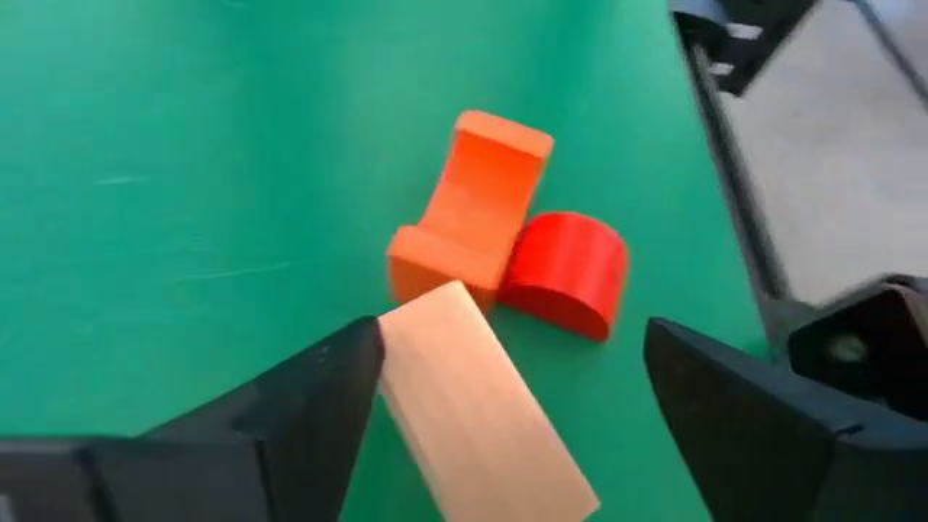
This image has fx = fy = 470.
Q: Is the crimson half-round block located at (569, 261) at a distance of less than 7 cm from the tips of the gripper fingers? Return a boolean.
A: True
Q: I need the distance from the fingertips to the red arch block located at (445, 248). Tell me briefly.
A: About 2.8 cm from the red arch block located at (445, 248).
